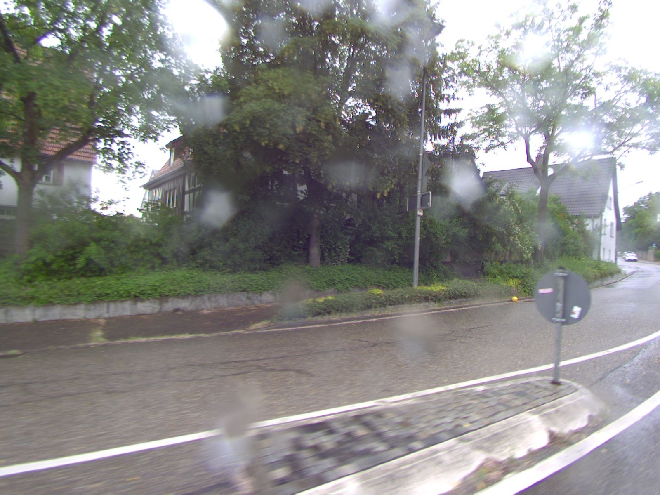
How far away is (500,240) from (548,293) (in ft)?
51.7

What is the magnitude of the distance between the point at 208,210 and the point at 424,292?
6769 mm

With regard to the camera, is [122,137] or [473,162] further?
[473,162]

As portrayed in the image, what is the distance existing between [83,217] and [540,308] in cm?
1115

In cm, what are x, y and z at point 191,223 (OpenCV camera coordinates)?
(-414, -69, 1218)

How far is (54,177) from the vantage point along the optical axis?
66.9 feet

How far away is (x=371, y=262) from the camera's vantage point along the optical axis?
52.4ft

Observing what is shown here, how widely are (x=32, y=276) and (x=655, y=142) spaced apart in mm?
21169

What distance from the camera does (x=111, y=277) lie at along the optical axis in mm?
10394

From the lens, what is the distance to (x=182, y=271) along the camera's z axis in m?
11.3

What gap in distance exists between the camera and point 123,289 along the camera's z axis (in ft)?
33.8

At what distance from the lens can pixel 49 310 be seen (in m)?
9.48

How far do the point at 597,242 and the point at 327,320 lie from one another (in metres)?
31.7

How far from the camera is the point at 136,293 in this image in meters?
10.4

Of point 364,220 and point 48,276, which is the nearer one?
point 48,276

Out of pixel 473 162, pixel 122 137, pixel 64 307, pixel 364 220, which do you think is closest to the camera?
pixel 64 307

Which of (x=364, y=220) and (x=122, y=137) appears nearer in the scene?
(x=122, y=137)

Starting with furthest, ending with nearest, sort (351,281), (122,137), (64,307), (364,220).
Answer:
(364,220)
(351,281)
(122,137)
(64,307)

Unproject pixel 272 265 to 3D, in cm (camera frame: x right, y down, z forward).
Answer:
(-190, 58, 1336)

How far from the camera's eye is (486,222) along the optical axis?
17.1 meters

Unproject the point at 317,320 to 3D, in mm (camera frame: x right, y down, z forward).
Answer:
(-304, 1665, 9646)

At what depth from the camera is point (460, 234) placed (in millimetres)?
16765

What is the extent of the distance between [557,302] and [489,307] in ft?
25.4
